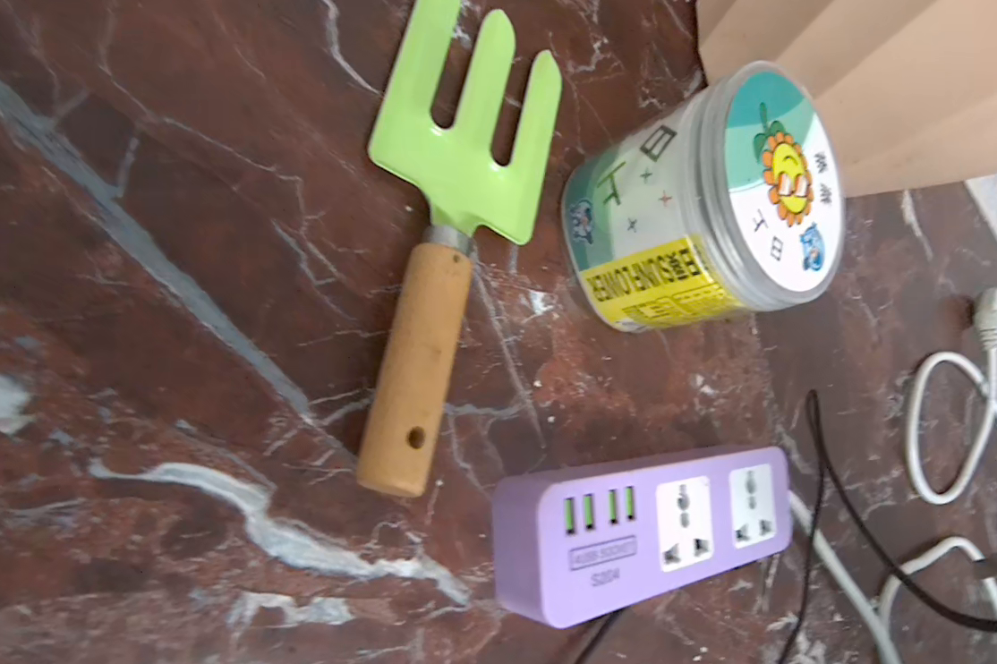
estimated width of the long purple power strip near (643, 534): 52 mm.
the long purple power strip near (643, 534) depth from viewpoint: 243 mm.
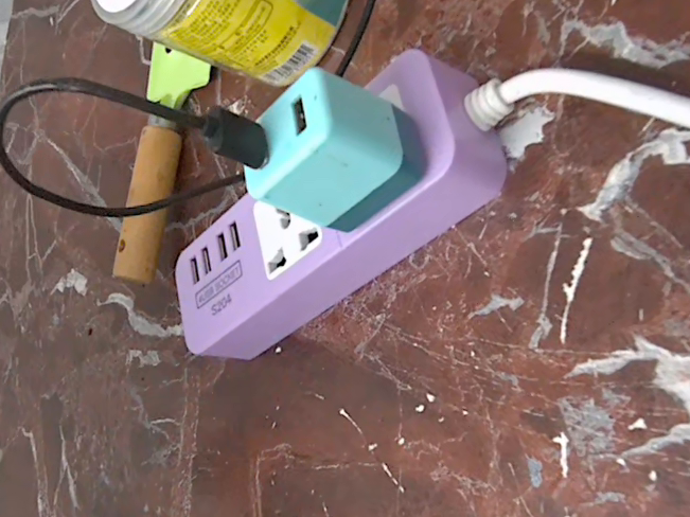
estimated width of the teal charger near (331, 147): 52 mm.
the teal charger near (331, 147) depth from viewpoint: 211 mm.
